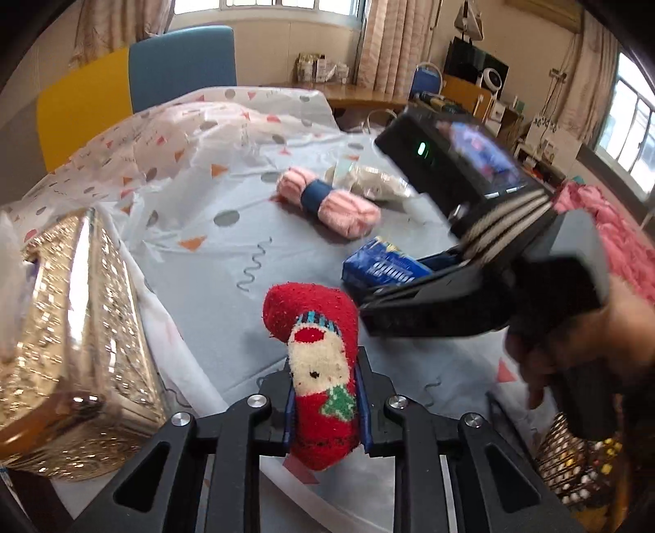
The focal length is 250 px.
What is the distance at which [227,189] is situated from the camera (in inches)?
11.90

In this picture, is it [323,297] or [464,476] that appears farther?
[323,297]

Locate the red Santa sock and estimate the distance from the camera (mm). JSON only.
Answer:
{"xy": [317, 369], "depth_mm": 83}

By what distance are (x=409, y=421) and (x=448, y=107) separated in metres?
1.67

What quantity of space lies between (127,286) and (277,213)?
0.604 ft

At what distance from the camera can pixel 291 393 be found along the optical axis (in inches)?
3.14

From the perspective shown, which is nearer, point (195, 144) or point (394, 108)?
point (195, 144)

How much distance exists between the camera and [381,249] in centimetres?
20.1

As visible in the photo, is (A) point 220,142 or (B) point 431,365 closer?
(B) point 431,365

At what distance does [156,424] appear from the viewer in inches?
3.95

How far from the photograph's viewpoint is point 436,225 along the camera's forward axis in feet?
0.99

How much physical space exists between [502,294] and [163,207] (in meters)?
0.34

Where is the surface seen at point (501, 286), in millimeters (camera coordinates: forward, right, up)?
(83, 71, 0)

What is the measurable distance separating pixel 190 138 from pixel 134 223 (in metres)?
0.18

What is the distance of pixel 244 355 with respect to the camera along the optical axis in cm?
17.6

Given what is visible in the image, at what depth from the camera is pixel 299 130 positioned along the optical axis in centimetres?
46.6

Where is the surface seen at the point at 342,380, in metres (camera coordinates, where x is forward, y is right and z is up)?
(0.082, 0.006, -0.032)

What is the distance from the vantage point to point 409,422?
0.06 m
